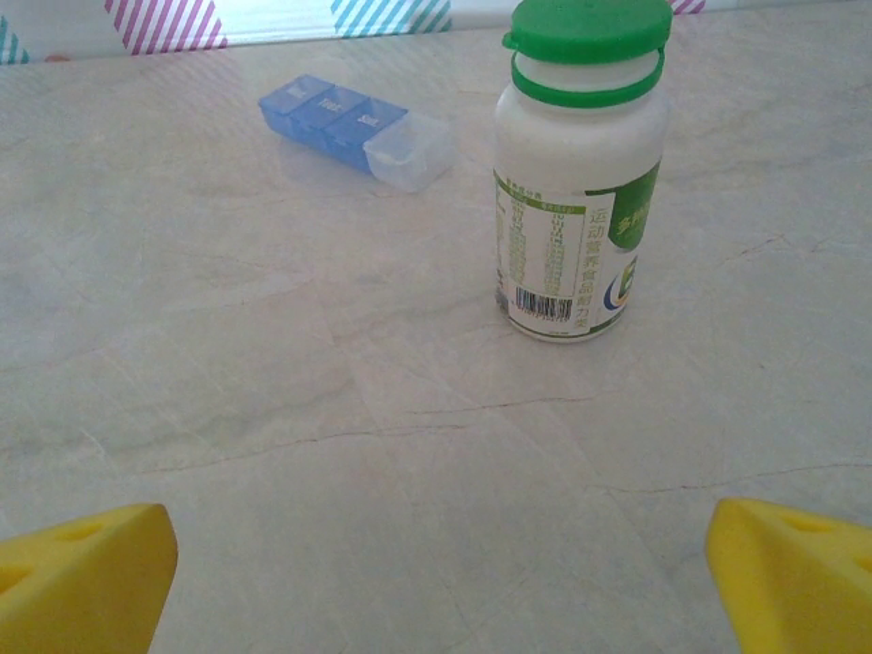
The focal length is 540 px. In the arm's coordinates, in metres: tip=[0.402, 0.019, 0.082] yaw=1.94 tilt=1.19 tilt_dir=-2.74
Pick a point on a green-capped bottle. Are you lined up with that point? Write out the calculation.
Green-capped bottle: pixel (579, 205)
Where the gripper would land if lowered straight down: (458, 627)
Offset right in the picture ≈ 0.041 m
Offset up in the picture ≈ 0.090 m
Picture right, in the arm's axes = (cos(yaw), sin(yaw)) = (cos(1.94), sin(1.94)) = (-0.361, 0.933)
Picture up, in the arm's axes = (-sin(yaw), cos(yaw)) = (-0.933, -0.361)
Move = offset right * picture right + offset up * picture up = 0.041 * (-0.361, 0.933) + 0.090 * (-0.933, -0.361) = (-0.099, 0.006) m
Goal = tip + move = (0.402, 0.019) + (-0.099, 0.006) = (0.303, 0.025) m
Distance to move = sqrt((-0.099)^2 + 0.006^2) = 0.099 m
Lined up (within 0.02 m)? 0.099 >= 0.02, so no
